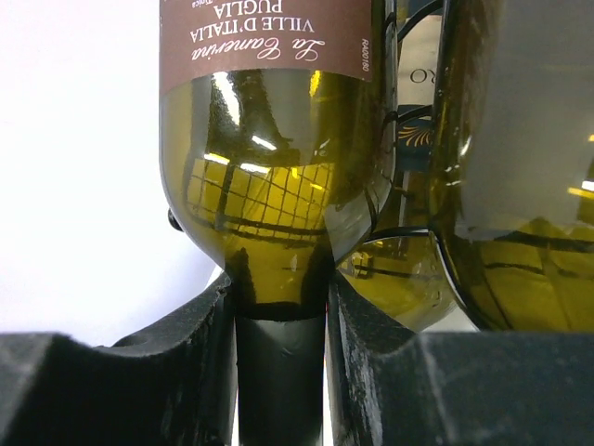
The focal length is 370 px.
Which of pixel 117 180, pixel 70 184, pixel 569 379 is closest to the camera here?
pixel 569 379

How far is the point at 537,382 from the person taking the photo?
0.103 ft

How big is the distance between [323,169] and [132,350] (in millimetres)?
61

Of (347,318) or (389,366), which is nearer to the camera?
(389,366)

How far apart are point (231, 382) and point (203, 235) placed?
0.154 feet

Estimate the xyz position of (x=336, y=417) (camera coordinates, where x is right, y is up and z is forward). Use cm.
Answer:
(1.0, -5.4, 10.1)

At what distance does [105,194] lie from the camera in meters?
0.298

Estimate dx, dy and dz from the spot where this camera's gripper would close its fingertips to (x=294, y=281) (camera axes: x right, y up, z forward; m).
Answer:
(0.005, 0.003, -0.038)

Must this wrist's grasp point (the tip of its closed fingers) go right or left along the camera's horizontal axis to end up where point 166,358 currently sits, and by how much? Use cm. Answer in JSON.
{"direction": "left", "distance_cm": 1.6}

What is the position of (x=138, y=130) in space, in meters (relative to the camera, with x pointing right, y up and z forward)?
(-0.132, 0.077, 0.297)

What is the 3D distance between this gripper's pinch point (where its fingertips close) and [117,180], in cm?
21.6

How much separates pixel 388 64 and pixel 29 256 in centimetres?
29.8

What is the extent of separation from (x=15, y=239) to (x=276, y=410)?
25.8 centimetres

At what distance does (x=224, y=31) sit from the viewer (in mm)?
90

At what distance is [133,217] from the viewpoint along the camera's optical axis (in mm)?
320

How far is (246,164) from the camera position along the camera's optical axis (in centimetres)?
9.4

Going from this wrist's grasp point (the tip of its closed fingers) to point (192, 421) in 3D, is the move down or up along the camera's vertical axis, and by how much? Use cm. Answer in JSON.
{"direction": "down", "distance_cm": 2.1}

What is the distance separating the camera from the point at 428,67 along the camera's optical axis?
0.546ft

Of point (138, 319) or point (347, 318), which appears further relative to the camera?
point (138, 319)

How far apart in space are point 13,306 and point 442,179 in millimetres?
323

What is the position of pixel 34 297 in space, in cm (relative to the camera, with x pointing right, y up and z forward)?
(-21.3, -5.9, 29.0)

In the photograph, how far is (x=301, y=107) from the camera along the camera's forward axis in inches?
3.63

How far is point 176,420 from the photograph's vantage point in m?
0.066

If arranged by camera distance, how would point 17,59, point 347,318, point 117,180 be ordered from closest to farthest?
point 347,318, point 17,59, point 117,180

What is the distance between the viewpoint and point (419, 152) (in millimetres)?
160

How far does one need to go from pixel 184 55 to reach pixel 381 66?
5.5 centimetres

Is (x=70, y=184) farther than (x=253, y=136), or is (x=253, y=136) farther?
(x=70, y=184)
